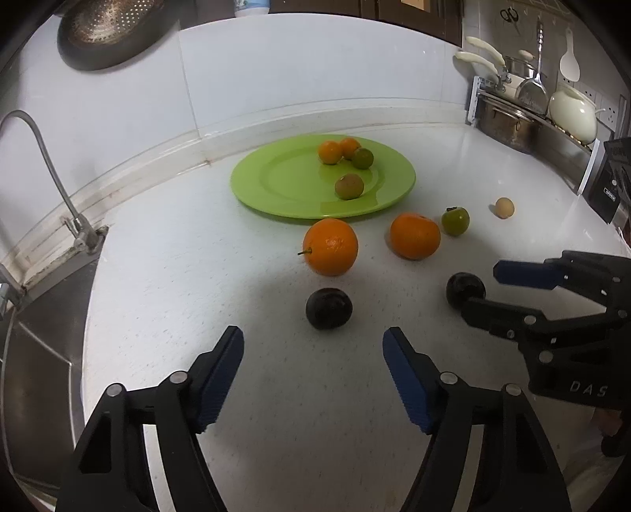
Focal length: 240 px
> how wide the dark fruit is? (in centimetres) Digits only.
2.8
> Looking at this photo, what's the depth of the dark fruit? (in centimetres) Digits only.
13.8
